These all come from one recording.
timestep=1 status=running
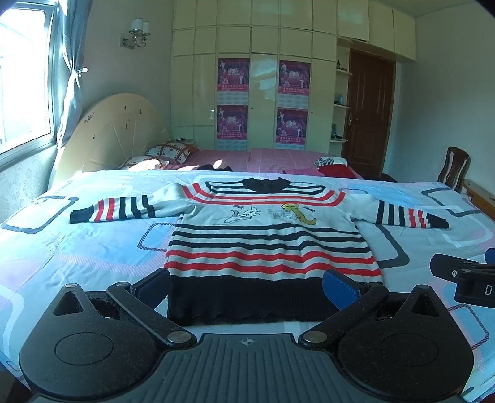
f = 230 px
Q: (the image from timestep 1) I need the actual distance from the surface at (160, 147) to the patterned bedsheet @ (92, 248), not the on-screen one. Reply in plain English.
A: The distance separating the surface at (160, 147) and the patterned bedsheet @ (92, 248) is roughly 1.8 m.
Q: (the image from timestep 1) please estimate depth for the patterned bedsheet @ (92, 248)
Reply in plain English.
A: The patterned bedsheet @ (92, 248) sits 0.4 m from the camera.
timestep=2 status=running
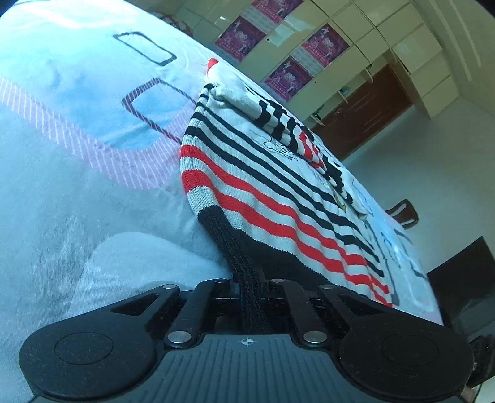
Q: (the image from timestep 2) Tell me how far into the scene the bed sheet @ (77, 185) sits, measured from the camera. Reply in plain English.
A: The bed sheet @ (77, 185) is at a depth of 0.1 m.
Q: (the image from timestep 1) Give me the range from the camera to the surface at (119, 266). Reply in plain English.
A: Seen from the camera, the surface at (119, 266) lies at a depth of 0.4 m.
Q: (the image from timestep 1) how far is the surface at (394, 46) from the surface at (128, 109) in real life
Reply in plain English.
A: The distance separating the surface at (128, 109) and the surface at (394, 46) is roughly 3.4 m.
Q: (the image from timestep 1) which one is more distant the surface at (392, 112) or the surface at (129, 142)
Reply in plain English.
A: Between the surface at (392, 112) and the surface at (129, 142), the object deeper in the scene is the surface at (392, 112).
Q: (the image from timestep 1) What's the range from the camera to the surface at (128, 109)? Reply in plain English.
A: The surface at (128, 109) sits 1.6 m from the camera.
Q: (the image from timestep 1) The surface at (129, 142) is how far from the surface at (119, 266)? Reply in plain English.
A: The surface at (129, 142) lies at a distance from the surface at (119, 266) of about 1.7 m.
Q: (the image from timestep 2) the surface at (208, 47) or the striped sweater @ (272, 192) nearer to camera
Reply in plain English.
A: Looking at the surface at (208, 47) and the striped sweater @ (272, 192), what sits nearer the lens is the striped sweater @ (272, 192).
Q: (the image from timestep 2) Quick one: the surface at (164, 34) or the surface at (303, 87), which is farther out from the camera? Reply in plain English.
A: Comparing how far the surface at (303, 87) and the surface at (164, 34) are from the camera, the farther is the surface at (303, 87).
